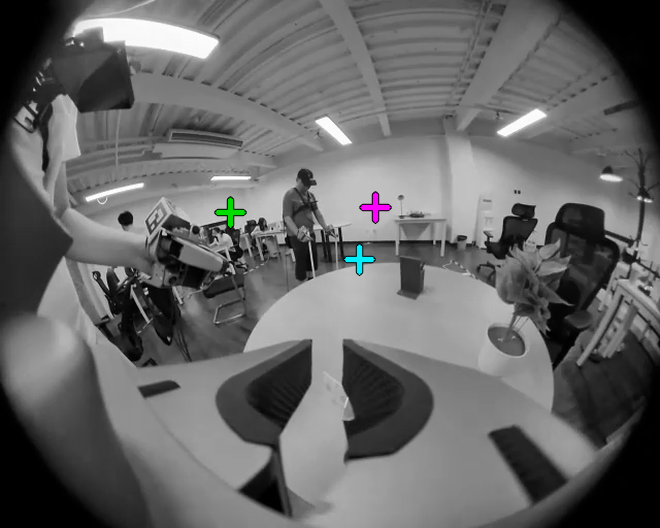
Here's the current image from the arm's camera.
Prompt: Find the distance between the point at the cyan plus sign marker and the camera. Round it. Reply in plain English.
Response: The estimated depth of the point at the cyan plus sign marker from the camera is 11 feet.

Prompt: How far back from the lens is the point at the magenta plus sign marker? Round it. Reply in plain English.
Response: Judging by eye, the point at the magenta plus sign marker is 12 feet from the camera.

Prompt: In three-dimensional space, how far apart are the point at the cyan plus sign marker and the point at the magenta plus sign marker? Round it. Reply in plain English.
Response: The point at the cyan plus sign marker and the point at the magenta plus sign marker are 5 feet apart.

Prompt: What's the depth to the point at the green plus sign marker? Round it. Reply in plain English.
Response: The distance between the lens and the point at the green plus sign marker is 17 feet.

